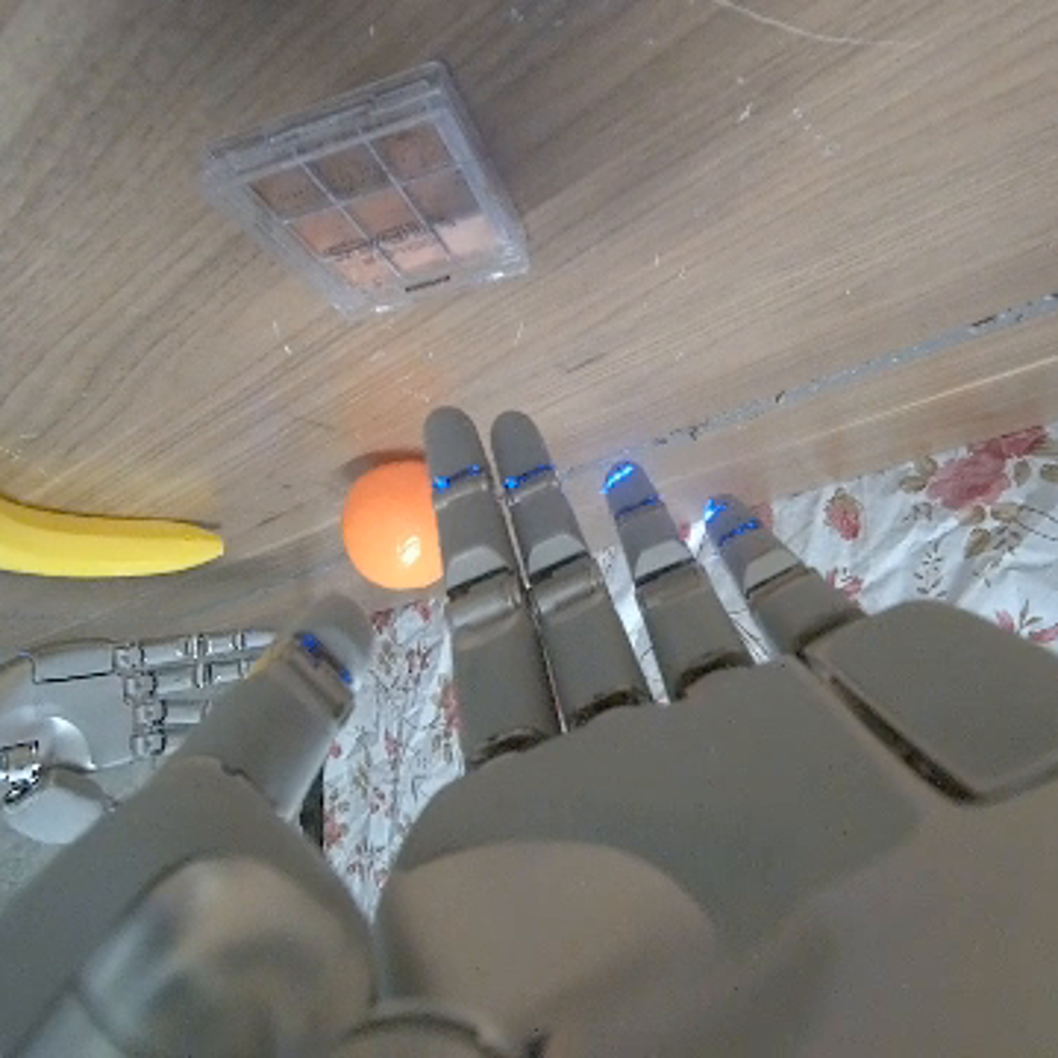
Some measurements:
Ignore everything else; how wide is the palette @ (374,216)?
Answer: around 7.1 cm
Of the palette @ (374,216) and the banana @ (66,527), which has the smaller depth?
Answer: the palette
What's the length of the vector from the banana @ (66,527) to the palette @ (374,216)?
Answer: around 33.2 cm
